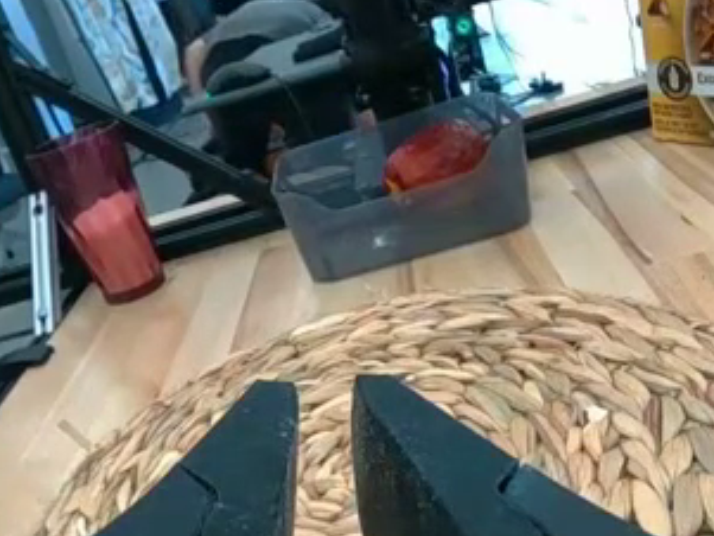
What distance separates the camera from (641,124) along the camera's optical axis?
2.414ft

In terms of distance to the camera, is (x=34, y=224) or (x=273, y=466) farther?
(x=34, y=224)

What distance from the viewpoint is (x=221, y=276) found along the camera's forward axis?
69.8 cm

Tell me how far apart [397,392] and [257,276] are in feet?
1.91

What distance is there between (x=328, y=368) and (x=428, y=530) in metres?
0.40

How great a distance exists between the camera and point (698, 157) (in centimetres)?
63.5

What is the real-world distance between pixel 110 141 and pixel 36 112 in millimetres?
93

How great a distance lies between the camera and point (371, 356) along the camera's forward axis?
1.536 ft

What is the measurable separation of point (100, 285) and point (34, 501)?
0.998ft

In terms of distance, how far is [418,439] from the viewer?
0.08 meters

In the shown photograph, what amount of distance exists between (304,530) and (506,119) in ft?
1.15

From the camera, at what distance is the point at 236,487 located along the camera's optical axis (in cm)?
6.9

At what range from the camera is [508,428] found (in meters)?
0.38

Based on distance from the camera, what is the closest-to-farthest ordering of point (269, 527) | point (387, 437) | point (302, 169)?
point (269, 527) < point (387, 437) < point (302, 169)

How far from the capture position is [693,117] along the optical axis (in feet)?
2.13

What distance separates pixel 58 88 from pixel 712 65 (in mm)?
560

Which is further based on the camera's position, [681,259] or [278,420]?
[681,259]

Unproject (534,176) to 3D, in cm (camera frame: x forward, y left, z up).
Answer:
(70.1, -15.3, 8.0)

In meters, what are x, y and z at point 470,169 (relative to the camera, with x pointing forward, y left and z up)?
(0.613, -0.086, 0.076)

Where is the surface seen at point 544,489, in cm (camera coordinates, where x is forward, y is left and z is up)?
(7.2, -1.6, -2.0)

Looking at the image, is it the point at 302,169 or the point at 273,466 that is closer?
the point at 273,466

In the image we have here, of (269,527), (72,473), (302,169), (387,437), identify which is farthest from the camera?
(302,169)

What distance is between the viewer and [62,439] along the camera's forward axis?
1.630 ft
